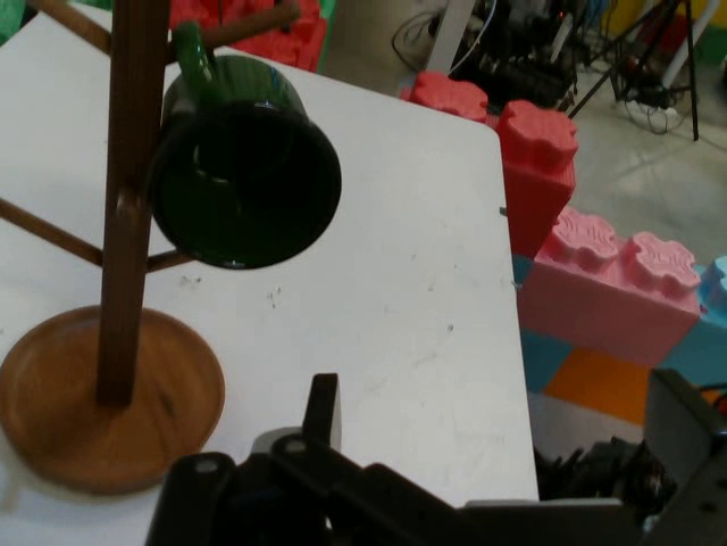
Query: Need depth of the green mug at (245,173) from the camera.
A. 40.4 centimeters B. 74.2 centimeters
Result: A
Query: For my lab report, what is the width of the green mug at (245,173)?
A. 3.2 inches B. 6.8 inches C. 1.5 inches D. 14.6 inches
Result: A
